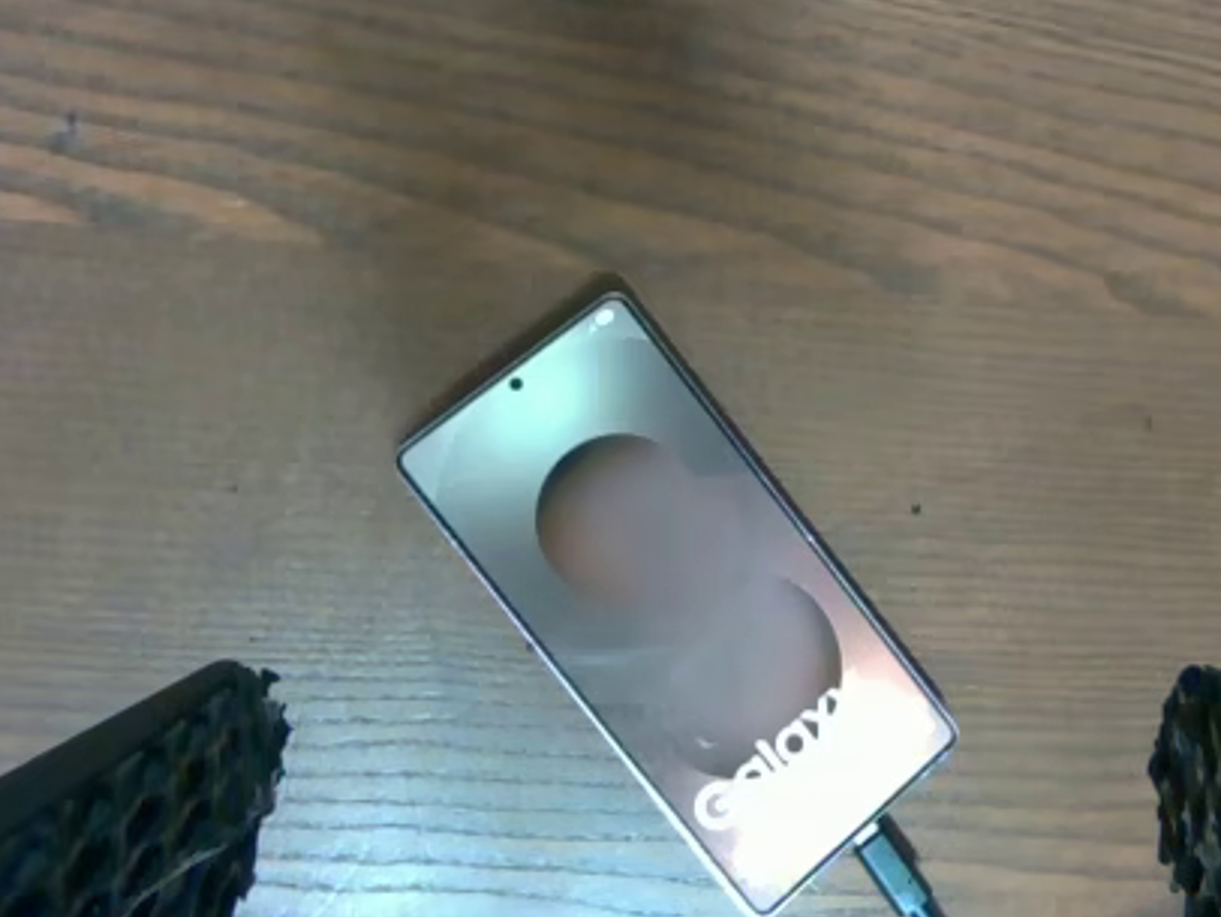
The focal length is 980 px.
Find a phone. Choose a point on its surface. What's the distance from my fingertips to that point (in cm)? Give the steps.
Where the fingertips would meet: pixel (717, 725), depth: about 9.5 cm
Phone: pixel (675, 590), depth: about 27.8 cm
Ahead = object depth - fingertip depth = 27.8 - 9.5 = 18.3 cm
Right of the fingertips: about -1.4 cm
Down from the fingertips: about 2.6 cm
Straight-line distance = sqrt(ahead^2 + right^2 + down^2) = sqrt(18.3^2 + (-1.4)^2 + 2.6^2) = 18.5 cm
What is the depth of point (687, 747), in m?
0.273
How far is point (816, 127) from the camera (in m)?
0.306
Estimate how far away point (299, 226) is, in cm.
27.0
